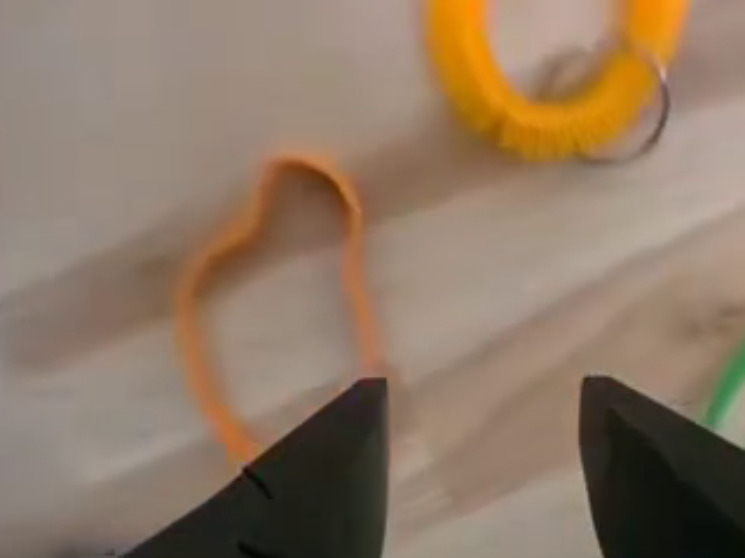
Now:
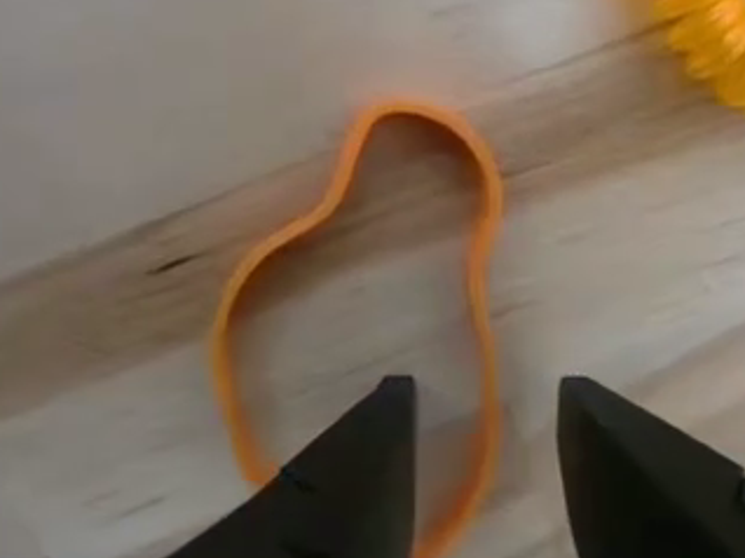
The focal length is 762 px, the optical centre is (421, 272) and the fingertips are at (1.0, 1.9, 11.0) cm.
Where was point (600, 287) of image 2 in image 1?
[445, 277]
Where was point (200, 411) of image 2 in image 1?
[174, 367]
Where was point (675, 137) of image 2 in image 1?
[484, 174]
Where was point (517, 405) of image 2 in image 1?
[396, 364]
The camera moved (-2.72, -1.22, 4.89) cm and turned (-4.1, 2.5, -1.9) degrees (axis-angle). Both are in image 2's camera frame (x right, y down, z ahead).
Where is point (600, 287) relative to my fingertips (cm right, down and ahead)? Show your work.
Match in image 1: (445, 277)
Lens distortion: small
With the camera's turn undone = (445, 277) rotated by (4.1, -2.5, 1.9) degrees = (412, 223)
Parallax in x = 412 - 600 = -188 px
Pixels from centre = 412 - 421 = -9 px
Depth = (focal length · move right - pixels from centre · move ahead) / parallax = (762 · (-2.72) - (-9) · 4.89) / (-188) = (-2072.64 - (-44.01)) / (-188) = -2028.63 / (-188) = 10.8 cm
Right of the camera = (x - centre x) · depth / focal length = (600 - 421) · 10.8 / 762 = 2.5 cm
Down from the camera = (y - centre y) · depth / focal length = (287 - 272) · 10.8 / 762 = 0.2 cm
From the fingertips = (right, down, depth) - fingertips = (2.5, 0.2, 10.8) - (1.0, 1.9, 11.0) = (1.5, -1.7, -0.2) cm
Between the fingers? maybe
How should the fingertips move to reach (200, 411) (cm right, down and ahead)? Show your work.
Match in image 1: (174, 367)
Lens distortion: small
With the camera's turn undone = (174, 367) rotated by (4.1, -2.5, 1.9) degrees = (136, 304)
Parallax in y = 304 - 411 = -107 px
Pixels from centre = 304 - 272 = 32 px
Depth = (focal length · move down - pixels from centre · move ahead) / parallax = (762 · (-1.22) - 32 · 4.89) / (-107) = (-929.64 - 156.48) / (-107) = -1086.12 / (-107) = 10.2 cm
Right of the camera = (x - centre x) · depth / focal length = (200 - 421) · 10.2 / 762 = -3.0 cm
Down from the camera = (y - centre y) · depth / focal length = (411 - 272) · 10.2 / 762 = 1.9 cm
From the fingertips = (right, down, depth) - fingertips = (-3.0, 1.9, 10.2) - (1.0, 1.9, 11.0) = (-4.0, 0.0, -0.8) cm
Between the fingers? maybe
